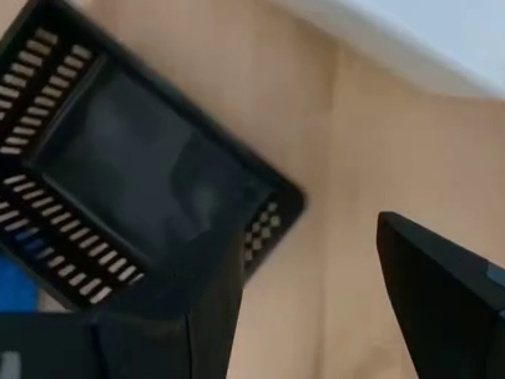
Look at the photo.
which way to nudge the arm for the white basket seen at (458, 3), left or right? Right.
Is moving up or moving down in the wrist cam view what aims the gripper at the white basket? Up.
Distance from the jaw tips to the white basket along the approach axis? Around 5.5 inches.
